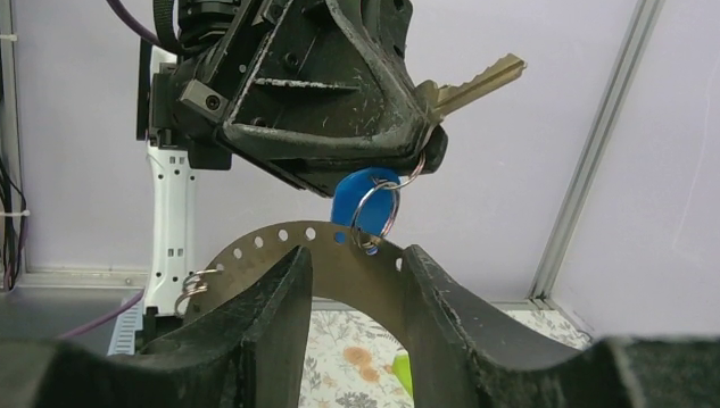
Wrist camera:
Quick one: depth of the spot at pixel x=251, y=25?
202 mm.
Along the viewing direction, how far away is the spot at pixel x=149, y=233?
834 mm.
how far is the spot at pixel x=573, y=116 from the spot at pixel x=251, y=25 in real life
895 mm.
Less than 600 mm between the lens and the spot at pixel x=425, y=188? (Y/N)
N.
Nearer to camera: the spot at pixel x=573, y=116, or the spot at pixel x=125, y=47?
The spot at pixel x=125, y=47.
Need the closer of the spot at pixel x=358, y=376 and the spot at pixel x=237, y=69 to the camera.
The spot at pixel x=237, y=69.
